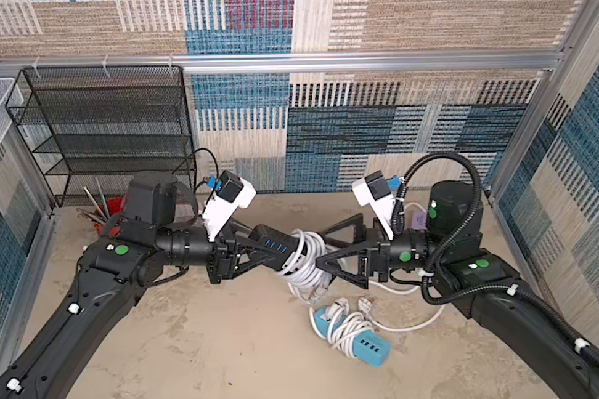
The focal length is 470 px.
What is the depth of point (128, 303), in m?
0.55
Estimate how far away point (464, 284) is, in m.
0.59
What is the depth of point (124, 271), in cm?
54.3
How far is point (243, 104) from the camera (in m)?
1.07
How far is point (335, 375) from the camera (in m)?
0.92
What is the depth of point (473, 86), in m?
1.04
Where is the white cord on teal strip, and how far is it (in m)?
(336, 324), 0.915 m
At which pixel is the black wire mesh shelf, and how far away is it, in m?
(79, 124), 1.102 m
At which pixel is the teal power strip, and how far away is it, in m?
(370, 348), 0.889 m
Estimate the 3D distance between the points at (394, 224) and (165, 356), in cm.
55.1
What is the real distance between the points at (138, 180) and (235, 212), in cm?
13.3
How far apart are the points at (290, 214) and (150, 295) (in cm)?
41.5
